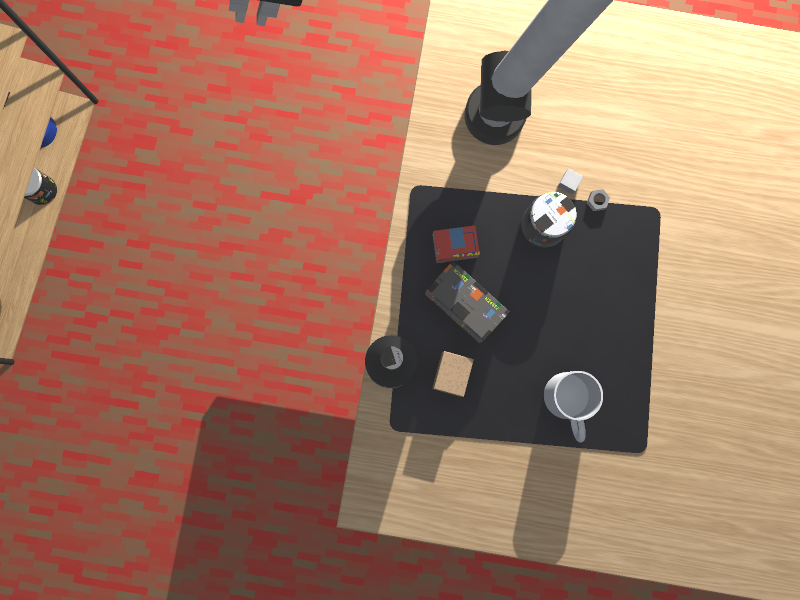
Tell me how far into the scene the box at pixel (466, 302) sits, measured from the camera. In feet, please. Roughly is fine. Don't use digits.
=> five feet
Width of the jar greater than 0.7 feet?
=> nope
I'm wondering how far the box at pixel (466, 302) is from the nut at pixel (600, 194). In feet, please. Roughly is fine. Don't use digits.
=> one foot
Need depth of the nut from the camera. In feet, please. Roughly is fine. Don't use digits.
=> five feet
